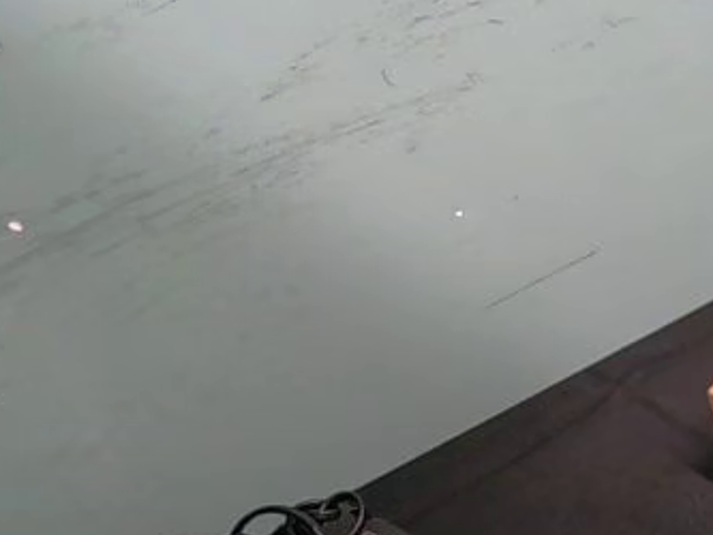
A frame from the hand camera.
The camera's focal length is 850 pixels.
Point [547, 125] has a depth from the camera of 726 millimetres.
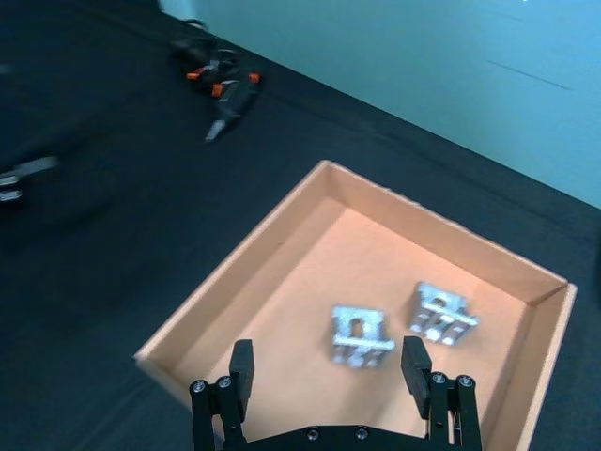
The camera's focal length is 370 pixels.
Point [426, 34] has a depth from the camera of 595 millimetres.
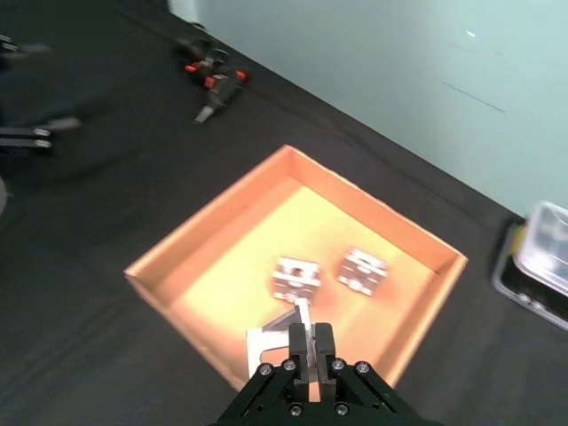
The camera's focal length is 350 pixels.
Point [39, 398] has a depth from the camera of 248 millimetres.
